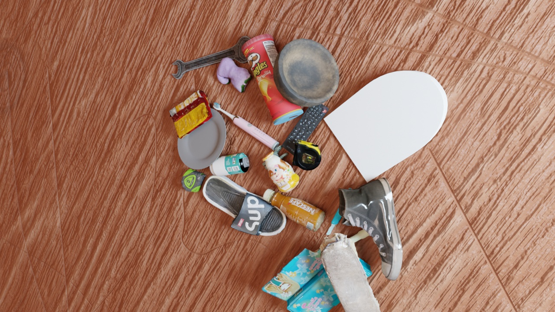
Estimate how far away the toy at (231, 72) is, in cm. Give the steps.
Endpoints: (218, 66), (248, 82)
True size ≈ 9.1 cm
Apparent size = √((248 - 218)² + (82 - 66)²) = 34 px
Focal length ≈ 400 px
Depth = focal length × true size / apparent size = 400 × 9.1 / 34 = 107.1 cm
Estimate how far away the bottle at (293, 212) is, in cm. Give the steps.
Endpoints: (264, 193), (322, 223)
True size ≈ 17.0 cm
Apparent size = √((322 - 264)² + (223 - 193)²) = 65 px
Depth = focal length × true size / apparent size = 400 × 17.0 / 65 = 104.6 cm
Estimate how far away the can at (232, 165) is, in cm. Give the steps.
Endpoints: (209, 168), (249, 161)
True size ≈ 11.0 cm
Apparent size = √((249 - 209)² + (168 - 161)²) = 41 px
Depth = focal length × true size / apparent size = 400 × 11.0 / 41 = 107.3 cm
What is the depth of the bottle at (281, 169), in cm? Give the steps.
Endpoints: (267, 154), (293, 189)
True size ≈ 11.2 cm
Apparent size = √((293 - 267)² + (189 - 154)²) = 44 px
Depth = focal length × true size / apparent size = 400 × 11.2 / 44 = 101.8 cm
